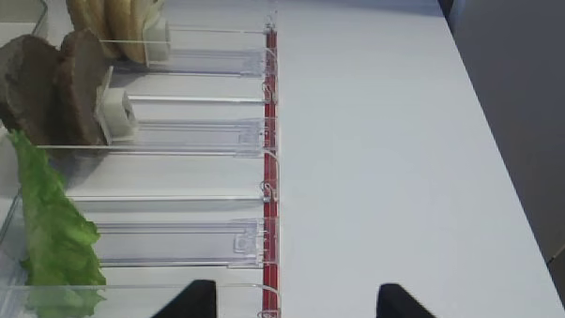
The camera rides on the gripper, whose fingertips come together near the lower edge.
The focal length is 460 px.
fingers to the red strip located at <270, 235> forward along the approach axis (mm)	205
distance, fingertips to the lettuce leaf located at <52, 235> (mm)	190
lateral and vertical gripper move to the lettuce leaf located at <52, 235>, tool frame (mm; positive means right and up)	(-136, -38)
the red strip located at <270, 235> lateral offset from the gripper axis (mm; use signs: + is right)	-22
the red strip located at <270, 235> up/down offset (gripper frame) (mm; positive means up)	-74
